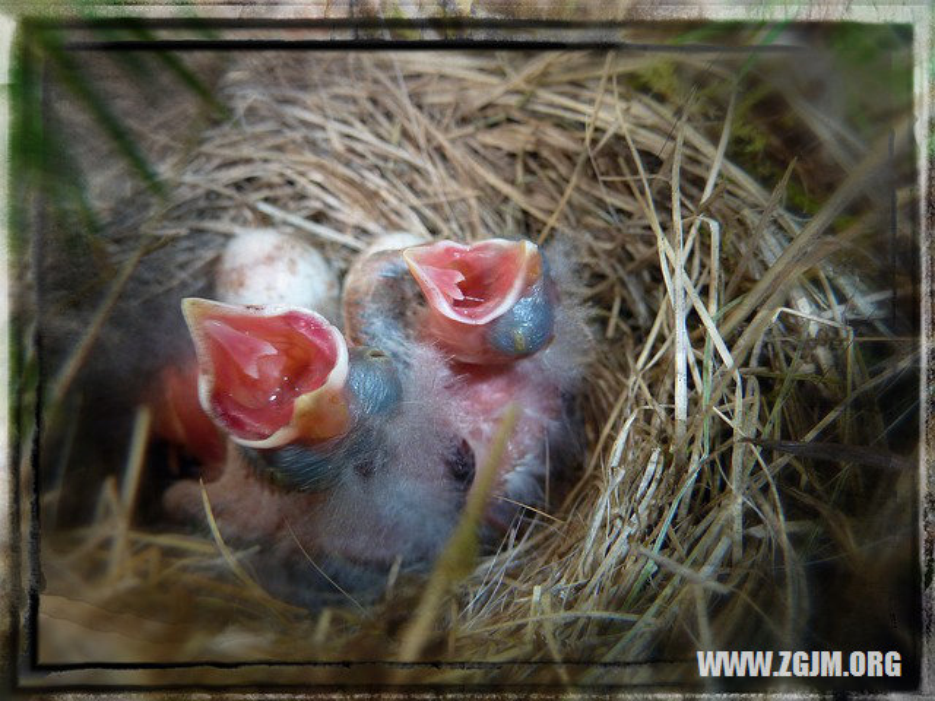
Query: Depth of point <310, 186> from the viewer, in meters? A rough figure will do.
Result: 0.12
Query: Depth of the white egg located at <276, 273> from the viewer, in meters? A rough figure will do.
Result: 0.10
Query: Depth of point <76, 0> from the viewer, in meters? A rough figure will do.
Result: 0.08
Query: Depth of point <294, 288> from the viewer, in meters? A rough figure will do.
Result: 0.10
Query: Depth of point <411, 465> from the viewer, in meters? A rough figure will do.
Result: 0.10
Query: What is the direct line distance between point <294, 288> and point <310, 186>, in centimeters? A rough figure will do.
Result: 2
